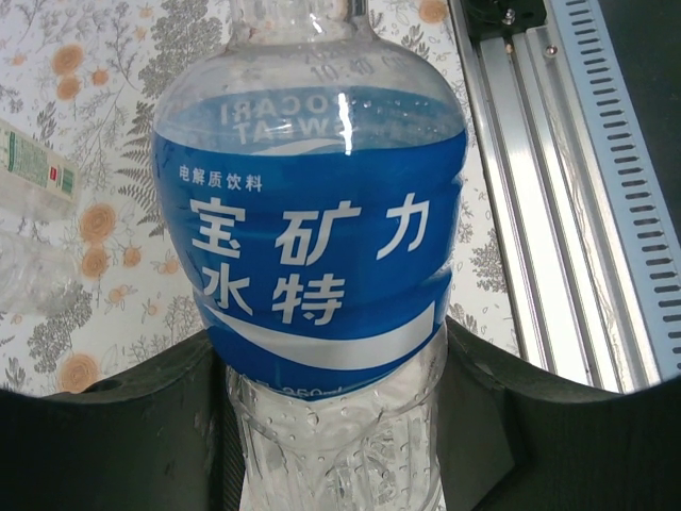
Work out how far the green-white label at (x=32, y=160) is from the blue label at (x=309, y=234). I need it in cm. ~41.2 centimeters
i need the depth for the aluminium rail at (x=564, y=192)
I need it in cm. ~34.6 centimeters
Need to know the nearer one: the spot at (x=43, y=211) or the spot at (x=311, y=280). The spot at (x=311, y=280)
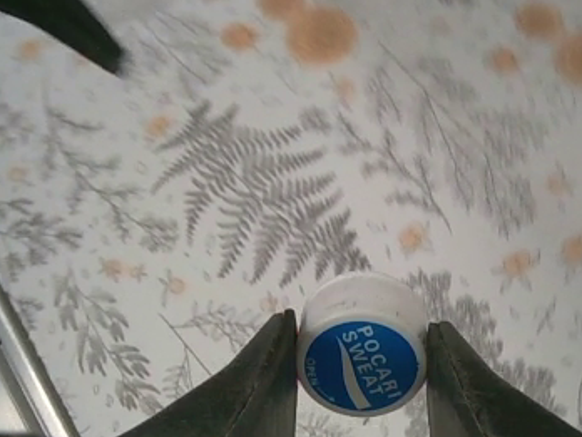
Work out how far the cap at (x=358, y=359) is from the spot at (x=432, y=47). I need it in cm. ~33.4 centimeters
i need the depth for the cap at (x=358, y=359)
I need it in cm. ~13.2 centimeters
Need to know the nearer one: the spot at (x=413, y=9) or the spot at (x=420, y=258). The spot at (x=420, y=258)
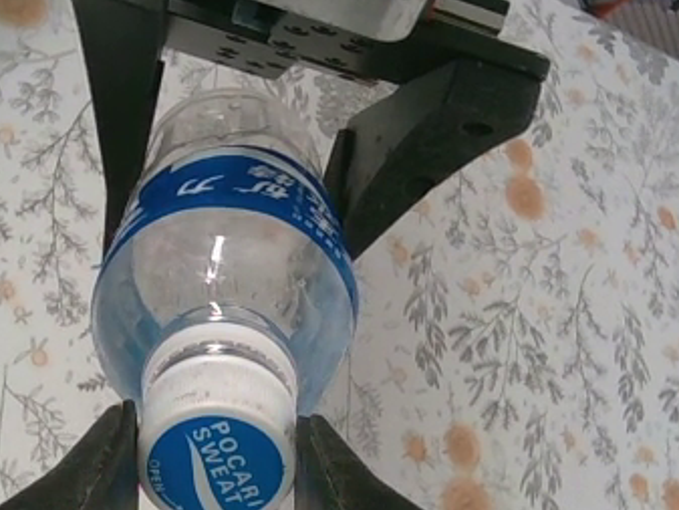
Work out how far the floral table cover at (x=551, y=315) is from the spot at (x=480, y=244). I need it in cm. ~7.7 centimeters
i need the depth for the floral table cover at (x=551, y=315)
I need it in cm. ~62.8 centimeters
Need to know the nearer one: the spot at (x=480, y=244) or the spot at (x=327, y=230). The spot at (x=327, y=230)
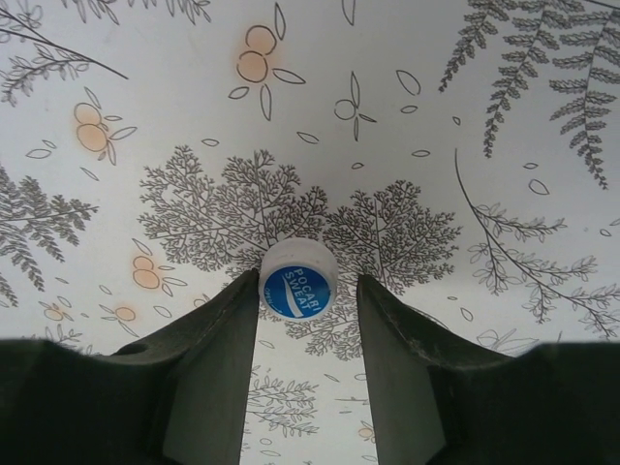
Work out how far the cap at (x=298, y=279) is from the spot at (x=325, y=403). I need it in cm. ~9.0 centimeters
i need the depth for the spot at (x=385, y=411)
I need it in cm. ~9.0 centimeters
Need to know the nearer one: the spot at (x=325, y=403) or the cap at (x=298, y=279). The cap at (x=298, y=279)
